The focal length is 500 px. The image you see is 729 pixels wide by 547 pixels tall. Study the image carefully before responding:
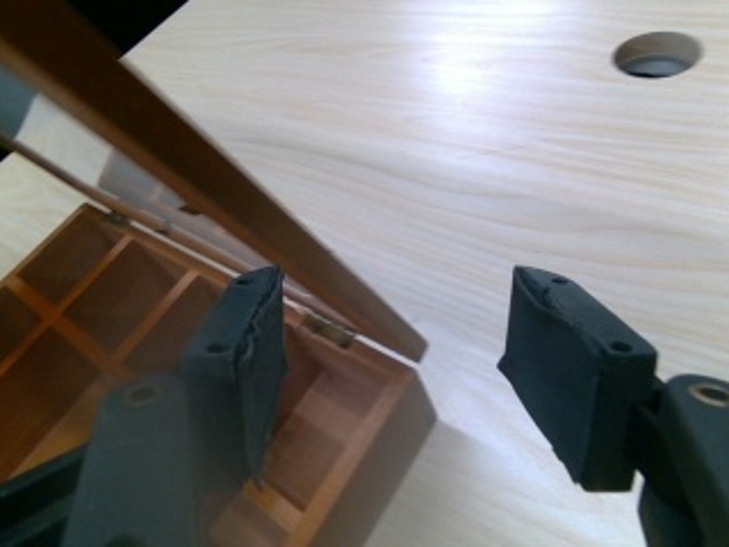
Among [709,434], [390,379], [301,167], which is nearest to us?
[709,434]

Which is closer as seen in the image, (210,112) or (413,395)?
(413,395)

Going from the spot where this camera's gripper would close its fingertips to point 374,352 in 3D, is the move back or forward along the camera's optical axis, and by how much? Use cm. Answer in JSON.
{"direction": "forward", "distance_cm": 8.0}

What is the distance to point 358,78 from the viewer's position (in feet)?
1.32

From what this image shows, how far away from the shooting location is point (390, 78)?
39.0 centimetres

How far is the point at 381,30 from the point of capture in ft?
1.43

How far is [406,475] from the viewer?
214 mm

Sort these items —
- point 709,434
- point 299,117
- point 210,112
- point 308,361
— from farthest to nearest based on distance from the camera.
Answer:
point 210,112, point 299,117, point 308,361, point 709,434

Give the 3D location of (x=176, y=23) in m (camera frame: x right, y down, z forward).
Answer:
(-0.227, -0.301, 0.589)

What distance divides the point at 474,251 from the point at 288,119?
208 mm

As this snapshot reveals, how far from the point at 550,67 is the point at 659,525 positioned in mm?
337

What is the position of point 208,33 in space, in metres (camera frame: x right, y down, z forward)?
(-0.174, -0.268, 0.545)

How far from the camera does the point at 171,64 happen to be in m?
0.52

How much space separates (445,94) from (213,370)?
0.33 metres

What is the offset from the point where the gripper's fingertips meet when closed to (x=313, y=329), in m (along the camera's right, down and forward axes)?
(-0.028, 0.017, 0.094)

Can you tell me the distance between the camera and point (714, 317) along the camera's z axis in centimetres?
21.4

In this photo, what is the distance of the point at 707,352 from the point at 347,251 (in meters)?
0.18

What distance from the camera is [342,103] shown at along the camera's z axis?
38.7 centimetres

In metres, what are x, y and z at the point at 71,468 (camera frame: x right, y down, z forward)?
(-0.036, 0.024, 0.059)

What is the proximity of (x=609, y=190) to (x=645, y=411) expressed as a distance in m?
0.23

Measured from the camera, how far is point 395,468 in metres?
0.20

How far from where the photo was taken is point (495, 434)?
0.699 feet

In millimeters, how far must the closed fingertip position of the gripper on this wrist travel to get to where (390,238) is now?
183

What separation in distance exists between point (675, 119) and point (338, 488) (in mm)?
272

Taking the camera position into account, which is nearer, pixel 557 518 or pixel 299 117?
pixel 557 518

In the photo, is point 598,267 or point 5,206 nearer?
point 598,267

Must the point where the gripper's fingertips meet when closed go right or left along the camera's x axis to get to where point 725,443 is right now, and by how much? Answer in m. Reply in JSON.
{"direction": "right", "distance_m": 0.036}
